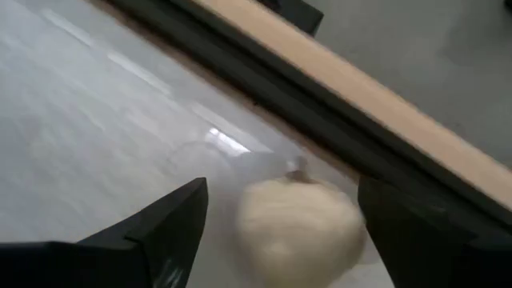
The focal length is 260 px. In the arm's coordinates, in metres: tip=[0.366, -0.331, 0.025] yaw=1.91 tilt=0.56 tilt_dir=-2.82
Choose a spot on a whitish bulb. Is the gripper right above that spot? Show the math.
Whitish bulb: at (298, 228)
Going straight down, the gripper lands at: (283, 189)
Gap right in the picture ≈ 0.004 m
Gap up in the picture ≈ -0.015 m
Picture right, in the arm's axes = (cos(yaw), sin(yaw)) = (cos(1.91), sin(1.91)) = (-0.333, 0.943)
Picture up, in the arm's axes = (-sin(yaw), cos(yaw)) = (-0.943, -0.333)
Move = gap right · picture right + gap up · picture up = 0.004 · (-0.333, 0.943) + (-0.015) · (-0.943, -0.333) = (0.013, 0.009) m
New position = tip + move = (0.366, -0.331) + (0.013, 0.009) = (0.379, -0.322) m
Length of the move = √(0.013² + 0.009²) = 0.016 m
Lined up (within 0.02 m)? 0.016 < 0.02, so yes
